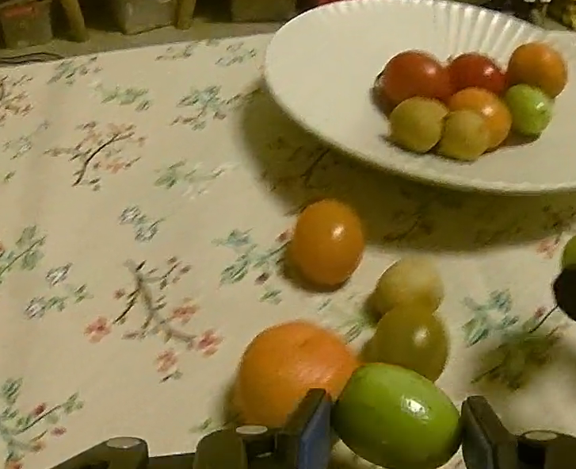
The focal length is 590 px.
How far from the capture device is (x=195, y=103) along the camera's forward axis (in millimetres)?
339

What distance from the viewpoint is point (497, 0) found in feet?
4.192

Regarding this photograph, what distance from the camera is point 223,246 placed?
254 millimetres

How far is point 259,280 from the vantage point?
241 mm

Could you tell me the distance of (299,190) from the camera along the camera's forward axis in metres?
0.283

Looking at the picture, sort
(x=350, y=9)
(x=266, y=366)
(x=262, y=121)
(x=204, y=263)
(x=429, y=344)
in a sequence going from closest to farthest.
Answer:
(x=266, y=366)
(x=429, y=344)
(x=204, y=263)
(x=262, y=121)
(x=350, y=9)

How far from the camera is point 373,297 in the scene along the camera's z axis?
0.236 metres

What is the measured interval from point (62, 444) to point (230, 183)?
145 millimetres

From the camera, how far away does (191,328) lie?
22.4 centimetres

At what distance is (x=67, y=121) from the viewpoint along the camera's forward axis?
321 mm

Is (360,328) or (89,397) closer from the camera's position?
(89,397)

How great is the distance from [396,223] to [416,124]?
0.156 ft

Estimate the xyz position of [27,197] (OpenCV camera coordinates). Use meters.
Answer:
(-0.131, -0.019, 0.276)

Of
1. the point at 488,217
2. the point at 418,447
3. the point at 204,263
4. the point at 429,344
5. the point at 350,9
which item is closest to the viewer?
the point at 418,447

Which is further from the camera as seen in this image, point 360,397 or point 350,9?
point 350,9

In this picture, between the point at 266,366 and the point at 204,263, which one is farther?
the point at 204,263

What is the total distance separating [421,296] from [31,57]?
114.0cm

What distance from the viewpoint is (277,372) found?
17.4 centimetres

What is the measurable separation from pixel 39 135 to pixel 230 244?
14.6cm

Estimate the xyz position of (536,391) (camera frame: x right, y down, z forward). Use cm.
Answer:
(9.1, 5.8, 20.0)

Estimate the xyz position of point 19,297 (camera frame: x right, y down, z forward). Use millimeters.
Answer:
(-115, 24, 231)

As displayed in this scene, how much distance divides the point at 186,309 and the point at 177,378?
32 mm

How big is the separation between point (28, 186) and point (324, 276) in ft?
0.528
